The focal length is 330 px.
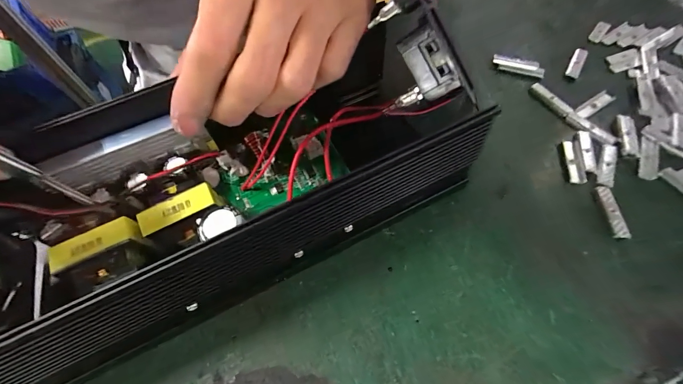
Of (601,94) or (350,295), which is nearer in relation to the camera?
(350,295)

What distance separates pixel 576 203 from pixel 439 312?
0.101 m

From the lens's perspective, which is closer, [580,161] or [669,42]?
[580,161]

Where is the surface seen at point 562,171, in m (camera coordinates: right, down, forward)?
(0.128, -0.012, 0.188)

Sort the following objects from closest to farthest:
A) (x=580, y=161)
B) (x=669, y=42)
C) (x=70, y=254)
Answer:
(x=70, y=254)
(x=580, y=161)
(x=669, y=42)

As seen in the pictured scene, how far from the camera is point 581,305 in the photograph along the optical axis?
17.8 cm

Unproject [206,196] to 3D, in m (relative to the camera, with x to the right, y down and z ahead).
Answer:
(-0.063, 0.002, 0.151)

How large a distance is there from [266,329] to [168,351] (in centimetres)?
4.6

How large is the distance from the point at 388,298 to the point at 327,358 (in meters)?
0.040

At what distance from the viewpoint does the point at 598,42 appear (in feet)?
0.784

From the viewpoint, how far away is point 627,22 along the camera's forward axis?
234 mm

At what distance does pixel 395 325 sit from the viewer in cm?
15.5

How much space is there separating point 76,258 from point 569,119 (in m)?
0.275

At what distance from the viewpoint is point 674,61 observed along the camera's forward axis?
21.4cm

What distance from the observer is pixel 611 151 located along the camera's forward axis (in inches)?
7.42

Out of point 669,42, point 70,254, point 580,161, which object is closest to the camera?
point 70,254

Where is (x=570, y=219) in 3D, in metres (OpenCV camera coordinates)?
(0.131, 0.015, 0.186)

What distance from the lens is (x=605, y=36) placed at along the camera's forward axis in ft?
0.783

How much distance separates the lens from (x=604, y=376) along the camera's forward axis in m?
0.137

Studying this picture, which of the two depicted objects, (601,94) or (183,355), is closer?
(183,355)

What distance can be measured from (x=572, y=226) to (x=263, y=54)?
0.616 feet

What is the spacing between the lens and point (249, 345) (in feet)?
0.509
